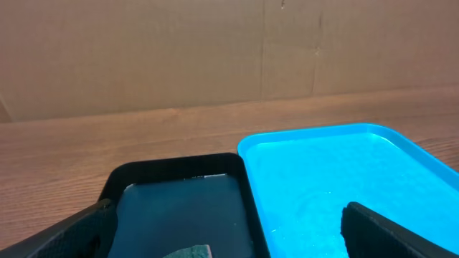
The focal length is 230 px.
The tray at [320, 168] lies roughly 31.6 centimeters from the fingertips.
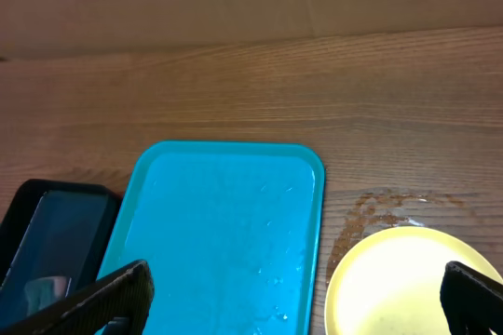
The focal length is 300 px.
The yellow plate at [382, 301] lies roughly 27.8 centimeters from the fingertips.
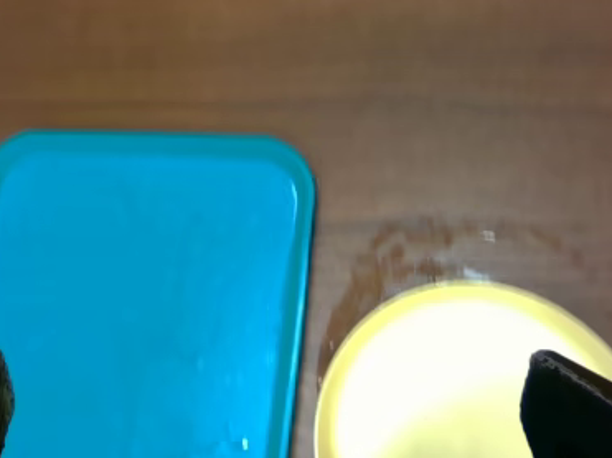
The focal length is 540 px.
The turquoise tray at [127, 267] lies roughly 34.7 centimeters from the fingertips.
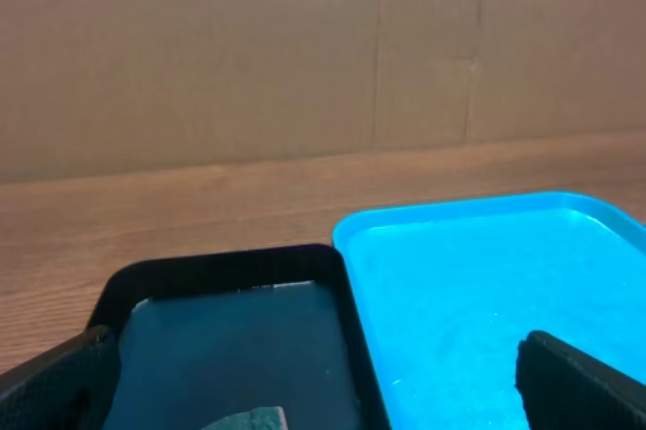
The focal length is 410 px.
The tray at [475, 272] lies roughly 31.3 centimeters from the fingertips.
